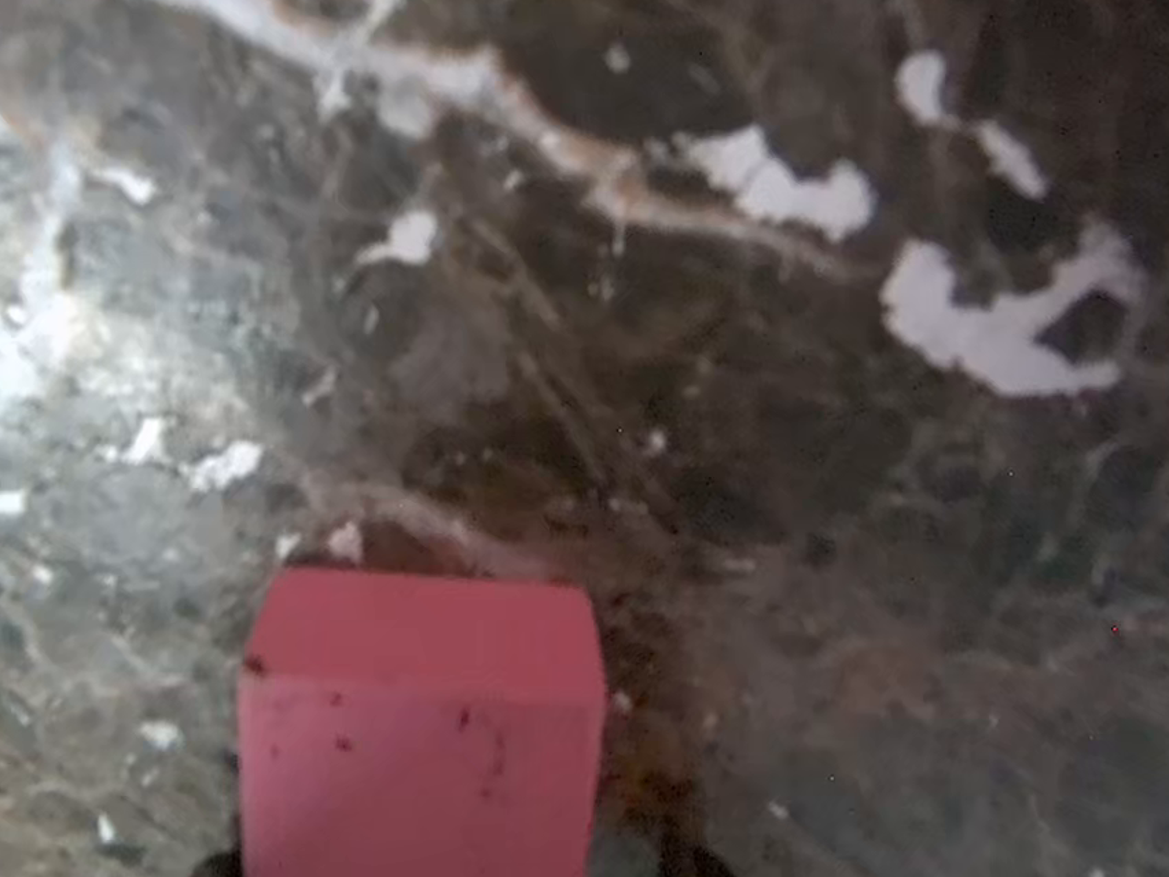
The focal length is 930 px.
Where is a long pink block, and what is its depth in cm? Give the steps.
Location: (421, 692)
Endpoints: (245, 869), (583, 869)
Span in pixels = 583 - 245 = 338 px
True span ≈ 2.8 cm
Distance from the camera = focal length × true span / span in pixels = 930 × 2.8 / 338 = 7.7 cm
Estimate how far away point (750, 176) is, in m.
0.073
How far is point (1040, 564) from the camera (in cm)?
8.3
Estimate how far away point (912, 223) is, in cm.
7.3
